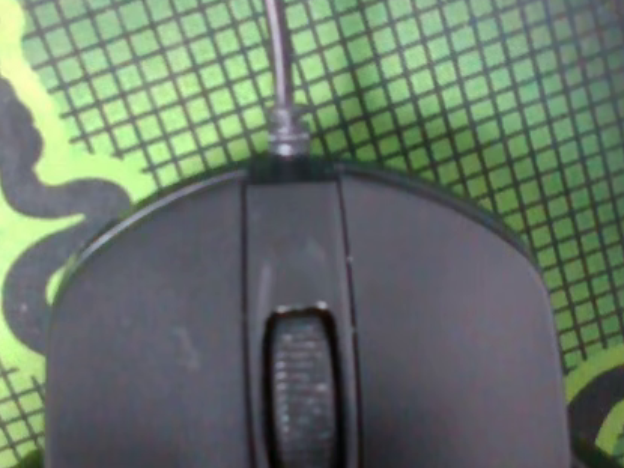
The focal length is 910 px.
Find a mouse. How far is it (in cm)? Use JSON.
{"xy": [308, 417], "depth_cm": 10.0}
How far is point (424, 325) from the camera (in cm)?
10.4
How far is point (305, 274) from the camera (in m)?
0.103
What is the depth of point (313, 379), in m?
0.100
